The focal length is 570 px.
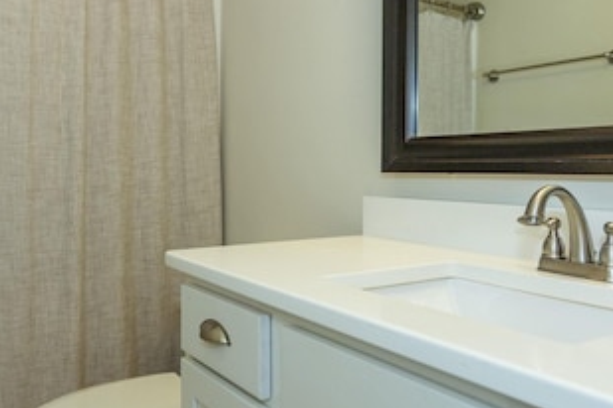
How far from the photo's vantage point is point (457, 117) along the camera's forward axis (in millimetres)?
1214

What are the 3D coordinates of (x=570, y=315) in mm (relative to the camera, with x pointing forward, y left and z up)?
(876, -399, -167)

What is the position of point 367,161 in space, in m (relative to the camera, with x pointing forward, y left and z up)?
(1.44, -0.16, 0.11)

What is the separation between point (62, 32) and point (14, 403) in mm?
1159

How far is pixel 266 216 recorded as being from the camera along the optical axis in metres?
1.85

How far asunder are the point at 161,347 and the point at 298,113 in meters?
0.95

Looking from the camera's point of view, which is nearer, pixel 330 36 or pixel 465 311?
pixel 465 311

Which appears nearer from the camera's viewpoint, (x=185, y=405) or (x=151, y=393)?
(x=185, y=405)

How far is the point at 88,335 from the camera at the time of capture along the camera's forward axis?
1855 mm

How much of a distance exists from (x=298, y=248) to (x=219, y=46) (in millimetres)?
1188

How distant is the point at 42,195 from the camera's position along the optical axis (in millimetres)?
1759

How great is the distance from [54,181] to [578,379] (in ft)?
5.47

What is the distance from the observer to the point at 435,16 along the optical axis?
1.25 m

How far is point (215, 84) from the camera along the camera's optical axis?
2054 millimetres

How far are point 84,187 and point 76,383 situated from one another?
62 centimetres

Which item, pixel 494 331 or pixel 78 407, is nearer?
pixel 494 331

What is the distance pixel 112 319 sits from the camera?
6.19 ft

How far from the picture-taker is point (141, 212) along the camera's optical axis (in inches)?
75.8

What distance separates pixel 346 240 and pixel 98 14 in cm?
118

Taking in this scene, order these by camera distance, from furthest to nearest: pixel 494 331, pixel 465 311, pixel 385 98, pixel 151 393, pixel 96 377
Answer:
pixel 96 377 → pixel 151 393 → pixel 385 98 → pixel 465 311 → pixel 494 331

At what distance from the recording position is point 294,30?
167cm

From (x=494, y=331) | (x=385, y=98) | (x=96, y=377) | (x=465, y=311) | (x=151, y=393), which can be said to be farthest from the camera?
(x=96, y=377)

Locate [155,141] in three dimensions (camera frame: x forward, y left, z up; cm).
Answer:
(193, 52, 22)
